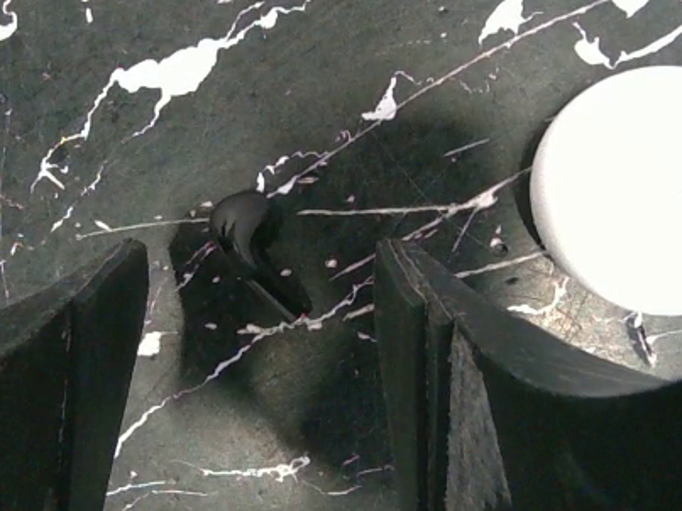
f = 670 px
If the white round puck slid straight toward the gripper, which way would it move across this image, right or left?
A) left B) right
A
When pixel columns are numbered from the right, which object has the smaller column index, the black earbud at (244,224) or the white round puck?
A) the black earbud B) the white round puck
B
